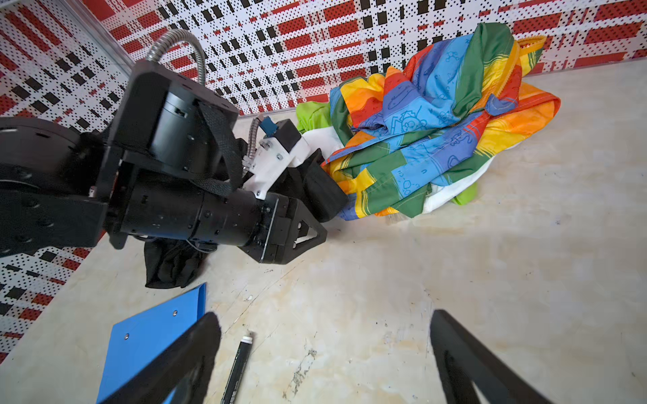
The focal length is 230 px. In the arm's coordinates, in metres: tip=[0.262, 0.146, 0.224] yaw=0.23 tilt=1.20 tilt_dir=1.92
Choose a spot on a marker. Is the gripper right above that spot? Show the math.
Marker: at (246, 342)
Going straight down, the gripper lands at: (382, 375)
Error right in the picture: about -0.174 m
Error up in the picture: about 0.038 m
Picture right, in the arm's axes = (cos(yaw), sin(yaw)) = (cos(0.23), sin(0.23)) = (0.974, 0.228)
Picture up, in the arm's axes = (-sin(yaw), cos(yaw)) = (-0.228, 0.974)
Move = error right * picture right + error up * picture up = -0.174 * (0.974, 0.228) + 0.038 * (-0.228, 0.974) = (-0.178, -0.003) m
Target = tip + move = (0.262, 0.146) + (-0.178, -0.003) = (0.084, 0.143) m
Distance to move = sqrt((-0.178)^2 + (-0.003)^2) = 0.178 m
Lined up (within 0.02 m)? 0.178 >= 0.02, so no
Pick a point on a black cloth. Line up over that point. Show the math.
Black cloth: at (172, 258)
Going straight down, the gripper lands at: (382, 375)
Error right in the picture: about -0.326 m
Error up in the picture: about 0.157 m
Picture right, in the arm's axes = (cos(yaw), sin(yaw)) = (cos(0.23), sin(0.23)) = (0.974, 0.228)
Picture up, in the arm's axes = (-sin(yaw), cos(yaw)) = (-0.228, 0.974)
Move = error right * picture right + error up * picture up = -0.326 * (0.974, 0.228) + 0.157 * (-0.228, 0.974) = (-0.353, 0.079) m
Target = tip + move = (0.262, 0.146) + (-0.353, 0.079) = (-0.091, 0.225) m
Distance to move = sqrt((-0.353)^2 + 0.079^2) = 0.362 m
Lined up before the move (within 0.02 m)? 0.362 >= 0.02, so no
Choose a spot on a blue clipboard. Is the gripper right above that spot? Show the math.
Blue clipboard: at (145, 334)
Going straight down, the gripper lands at: (382, 375)
Error right in the picture: about -0.356 m
Error up in the picture: about 0.058 m
Picture right, in the arm's axes = (cos(yaw), sin(yaw)) = (cos(0.23), sin(0.23)) = (0.974, 0.228)
Picture up, in the arm's axes = (-sin(yaw), cos(yaw)) = (-0.228, 0.974)
Move = error right * picture right + error up * picture up = -0.356 * (0.974, 0.228) + 0.058 * (-0.228, 0.974) = (-0.360, -0.025) m
Target = tip + move = (0.262, 0.146) + (-0.360, -0.025) = (-0.098, 0.121) m
Distance to move = sqrt((-0.360)^2 + (-0.025)^2) = 0.361 m
Lined up (within 0.02 m)? 0.361 >= 0.02, so no
